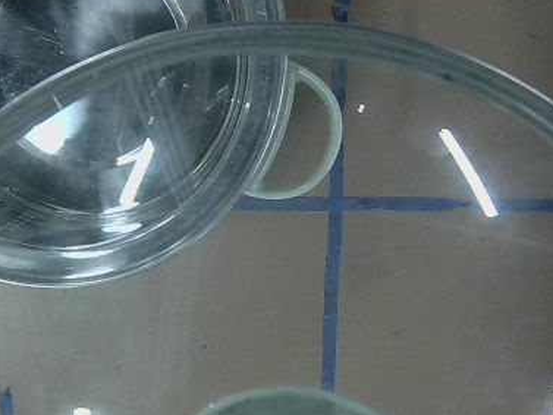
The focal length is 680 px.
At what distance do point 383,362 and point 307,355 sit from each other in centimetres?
5.7

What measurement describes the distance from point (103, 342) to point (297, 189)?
223 millimetres

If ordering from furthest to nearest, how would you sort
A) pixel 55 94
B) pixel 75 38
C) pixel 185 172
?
pixel 75 38 > pixel 185 172 > pixel 55 94

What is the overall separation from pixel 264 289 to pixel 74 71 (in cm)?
33.7

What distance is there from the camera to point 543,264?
19.88 inches

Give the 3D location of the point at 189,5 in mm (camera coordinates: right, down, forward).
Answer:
(-53, -123, 421)

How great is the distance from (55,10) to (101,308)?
0.209 m

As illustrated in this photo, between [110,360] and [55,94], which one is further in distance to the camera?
[110,360]

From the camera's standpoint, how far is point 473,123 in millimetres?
485

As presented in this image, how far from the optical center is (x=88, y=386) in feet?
1.652

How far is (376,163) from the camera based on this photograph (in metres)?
0.486

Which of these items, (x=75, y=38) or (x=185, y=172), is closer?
(x=185, y=172)

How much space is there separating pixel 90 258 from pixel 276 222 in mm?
160

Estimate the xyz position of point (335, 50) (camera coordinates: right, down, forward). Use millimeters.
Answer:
(15, -41, 183)

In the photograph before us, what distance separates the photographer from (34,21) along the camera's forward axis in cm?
42.4

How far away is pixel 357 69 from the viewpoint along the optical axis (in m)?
0.474

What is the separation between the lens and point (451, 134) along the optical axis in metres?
0.485

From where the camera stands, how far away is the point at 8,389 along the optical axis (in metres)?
0.501

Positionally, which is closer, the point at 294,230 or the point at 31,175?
the point at 31,175

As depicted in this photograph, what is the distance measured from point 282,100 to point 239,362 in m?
0.234

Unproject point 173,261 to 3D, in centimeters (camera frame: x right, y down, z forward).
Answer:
(-7.5, 3.9, 49.2)

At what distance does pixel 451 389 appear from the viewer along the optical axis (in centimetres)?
51.8

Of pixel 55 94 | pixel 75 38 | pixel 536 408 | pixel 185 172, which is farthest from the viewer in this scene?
pixel 536 408
